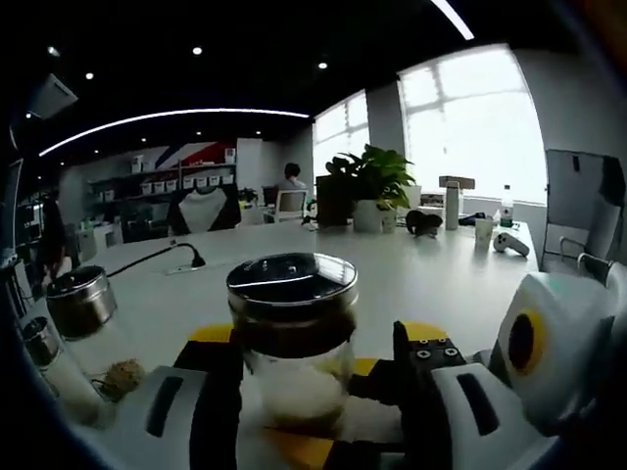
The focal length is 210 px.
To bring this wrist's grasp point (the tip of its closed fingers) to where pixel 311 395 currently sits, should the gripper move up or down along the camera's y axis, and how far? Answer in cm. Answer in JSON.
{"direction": "down", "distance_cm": 2.4}

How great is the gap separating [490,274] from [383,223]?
51.4cm

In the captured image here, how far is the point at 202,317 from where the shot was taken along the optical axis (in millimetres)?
233

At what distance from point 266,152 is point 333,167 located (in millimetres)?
4692

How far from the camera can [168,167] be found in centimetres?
379.9

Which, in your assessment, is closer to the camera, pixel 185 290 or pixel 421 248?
pixel 185 290

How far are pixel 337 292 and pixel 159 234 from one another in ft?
14.554

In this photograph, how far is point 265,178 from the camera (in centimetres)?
500.8

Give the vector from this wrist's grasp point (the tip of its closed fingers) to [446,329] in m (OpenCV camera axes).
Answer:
(0.151, 0.063, 0.068)

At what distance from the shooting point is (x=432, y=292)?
11.32 inches

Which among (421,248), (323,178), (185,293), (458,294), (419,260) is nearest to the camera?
(458,294)

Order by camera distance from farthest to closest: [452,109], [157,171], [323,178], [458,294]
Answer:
[157,171]
[452,109]
[323,178]
[458,294]

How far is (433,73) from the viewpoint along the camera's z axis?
66.74 inches

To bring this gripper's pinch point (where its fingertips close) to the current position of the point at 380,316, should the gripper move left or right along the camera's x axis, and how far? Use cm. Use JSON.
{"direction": "right", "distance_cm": 7.9}

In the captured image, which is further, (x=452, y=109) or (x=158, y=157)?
(x=158, y=157)

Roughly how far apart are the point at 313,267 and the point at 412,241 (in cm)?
62.9

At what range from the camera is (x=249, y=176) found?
15.560ft

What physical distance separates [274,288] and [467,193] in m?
2.369

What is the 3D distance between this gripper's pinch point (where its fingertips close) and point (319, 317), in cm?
6.5

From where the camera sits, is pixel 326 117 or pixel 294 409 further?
pixel 326 117

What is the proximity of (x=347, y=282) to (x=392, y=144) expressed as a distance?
9.147 feet

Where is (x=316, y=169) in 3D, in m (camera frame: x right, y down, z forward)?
(-0.081, -1.309, 4.110)

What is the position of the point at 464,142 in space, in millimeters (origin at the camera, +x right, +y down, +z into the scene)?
(1562, -989, 1676)

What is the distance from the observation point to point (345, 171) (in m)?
0.840

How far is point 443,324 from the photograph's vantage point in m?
0.203

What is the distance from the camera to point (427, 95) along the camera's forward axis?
6.172 ft

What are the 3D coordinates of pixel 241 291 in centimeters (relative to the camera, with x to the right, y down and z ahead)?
(-2.8, 2.0, 6.7)
